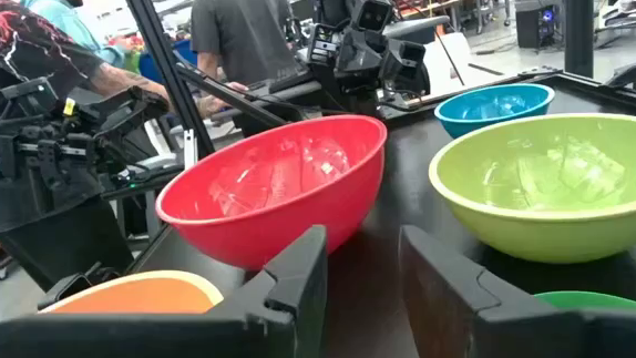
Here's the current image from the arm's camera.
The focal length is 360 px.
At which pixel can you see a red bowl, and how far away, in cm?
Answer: 276,190, 44.7 centimeters
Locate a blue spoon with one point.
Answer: No blue spoon visible.
